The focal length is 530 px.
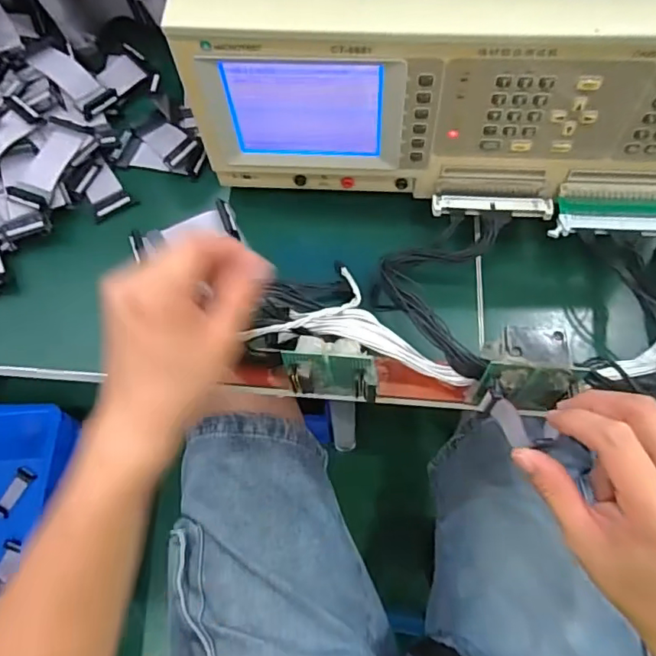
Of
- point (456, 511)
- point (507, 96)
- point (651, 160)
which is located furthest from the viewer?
point (456, 511)

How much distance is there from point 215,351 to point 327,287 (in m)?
0.152

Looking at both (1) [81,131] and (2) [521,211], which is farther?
(1) [81,131]

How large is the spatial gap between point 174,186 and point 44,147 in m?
0.123

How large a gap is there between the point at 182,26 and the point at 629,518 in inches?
15.94

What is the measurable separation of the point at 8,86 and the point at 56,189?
0.133 m

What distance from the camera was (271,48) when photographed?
0.360 meters

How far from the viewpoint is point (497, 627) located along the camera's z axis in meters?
0.479

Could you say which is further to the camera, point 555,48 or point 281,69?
point 281,69

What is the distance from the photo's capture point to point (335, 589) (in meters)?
0.469

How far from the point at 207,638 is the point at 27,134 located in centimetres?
47.9

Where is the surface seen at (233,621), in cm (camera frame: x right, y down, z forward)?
(-7.5, 23.2, 43.4)

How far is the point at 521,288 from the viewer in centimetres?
47.4

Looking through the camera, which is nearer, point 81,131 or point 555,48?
point 555,48

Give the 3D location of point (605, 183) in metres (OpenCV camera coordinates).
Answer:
(0.240, -0.126, 0.449)

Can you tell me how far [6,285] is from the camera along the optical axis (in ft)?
1.572

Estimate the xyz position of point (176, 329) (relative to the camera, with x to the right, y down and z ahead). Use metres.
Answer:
(-0.086, 0.000, 0.306)

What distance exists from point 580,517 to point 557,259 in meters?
0.252

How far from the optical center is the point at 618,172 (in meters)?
0.439

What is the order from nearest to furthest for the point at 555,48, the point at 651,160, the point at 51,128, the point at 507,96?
the point at 555,48 < the point at 507,96 < the point at 651,160 < the point at 51,128

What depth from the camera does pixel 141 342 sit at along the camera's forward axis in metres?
0.295

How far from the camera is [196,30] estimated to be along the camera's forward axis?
1.171ft

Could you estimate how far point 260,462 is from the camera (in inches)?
18.47
